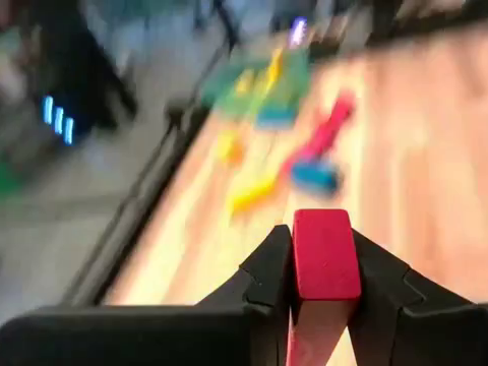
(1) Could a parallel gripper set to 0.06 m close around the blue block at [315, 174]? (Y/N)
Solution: Y.
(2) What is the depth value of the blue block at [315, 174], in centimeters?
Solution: 41.3 cm.
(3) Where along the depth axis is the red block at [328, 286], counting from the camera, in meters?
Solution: 0.074 m.
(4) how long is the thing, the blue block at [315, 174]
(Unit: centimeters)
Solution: 6.1 cm.
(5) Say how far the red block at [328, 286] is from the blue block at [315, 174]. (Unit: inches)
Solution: 13.5 in.
